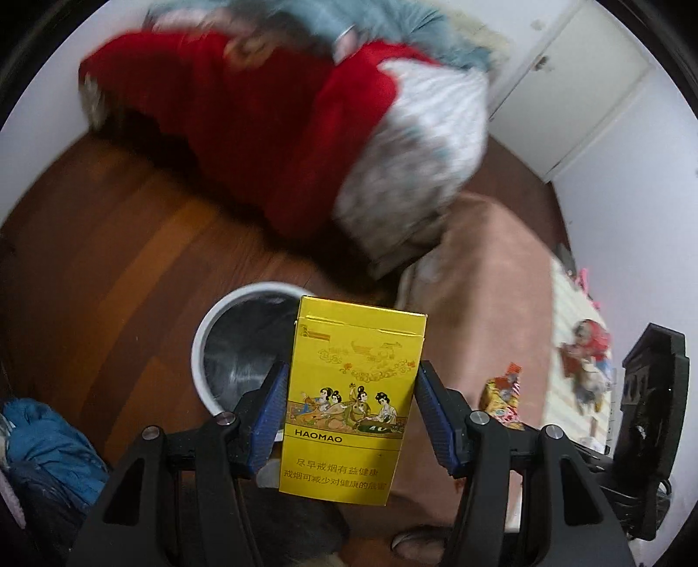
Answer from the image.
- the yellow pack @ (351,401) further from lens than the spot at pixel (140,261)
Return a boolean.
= False
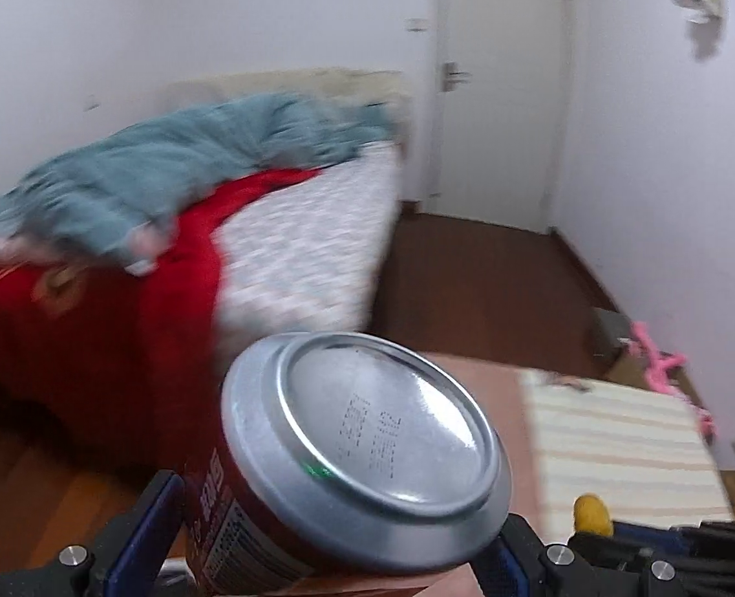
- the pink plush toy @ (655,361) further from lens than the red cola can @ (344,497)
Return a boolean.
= True
